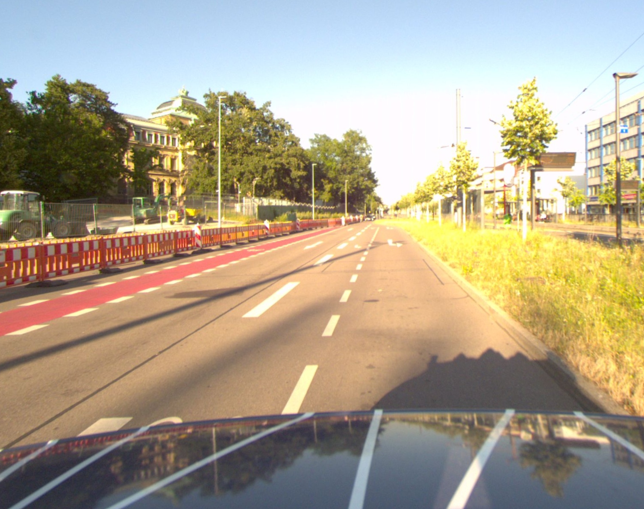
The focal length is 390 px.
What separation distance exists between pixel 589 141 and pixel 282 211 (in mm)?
56863

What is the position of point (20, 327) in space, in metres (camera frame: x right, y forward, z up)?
(-4.89, 7.45, -1.16)

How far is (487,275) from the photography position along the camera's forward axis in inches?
346

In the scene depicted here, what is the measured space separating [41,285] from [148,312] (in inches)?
200

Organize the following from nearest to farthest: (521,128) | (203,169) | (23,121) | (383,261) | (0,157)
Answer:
(521,128), (383,261), (0,157), (23,121), (203,169)

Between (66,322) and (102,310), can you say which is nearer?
(66,322)

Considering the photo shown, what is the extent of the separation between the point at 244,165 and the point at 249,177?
9.15 ft

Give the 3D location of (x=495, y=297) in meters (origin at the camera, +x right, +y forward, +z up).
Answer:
(3.07, 6.51, -0.75)

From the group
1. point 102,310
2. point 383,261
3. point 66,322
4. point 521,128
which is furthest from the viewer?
point 383,261

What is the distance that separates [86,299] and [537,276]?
32.9ft

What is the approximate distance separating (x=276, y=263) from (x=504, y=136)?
8863mm

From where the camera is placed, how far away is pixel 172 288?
34.5 ft

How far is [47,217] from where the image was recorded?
81.0 feet

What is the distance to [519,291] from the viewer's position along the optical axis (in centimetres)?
649

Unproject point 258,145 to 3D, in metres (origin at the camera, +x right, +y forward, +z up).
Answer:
(-10.29, 67.33, 18.79)

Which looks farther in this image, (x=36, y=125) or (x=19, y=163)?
(x=36, y=125)

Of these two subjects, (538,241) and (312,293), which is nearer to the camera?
(312,293)

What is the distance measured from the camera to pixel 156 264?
1523 centimetres

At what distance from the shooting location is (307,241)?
2453 cm

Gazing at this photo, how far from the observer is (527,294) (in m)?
6.42

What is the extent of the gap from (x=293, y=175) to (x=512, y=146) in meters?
58.7

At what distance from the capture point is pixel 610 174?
94.8ft

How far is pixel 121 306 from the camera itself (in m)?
8.65
